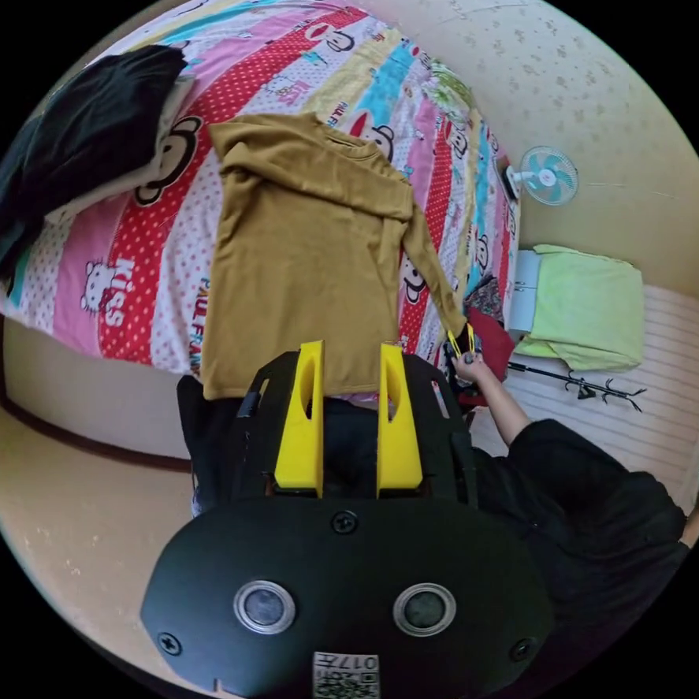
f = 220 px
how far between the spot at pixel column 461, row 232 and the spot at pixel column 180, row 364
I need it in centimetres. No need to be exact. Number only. 91
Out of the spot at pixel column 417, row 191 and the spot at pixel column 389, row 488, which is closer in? spot at pixel column 389, row 488
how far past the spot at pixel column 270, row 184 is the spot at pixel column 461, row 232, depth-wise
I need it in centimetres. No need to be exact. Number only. 37
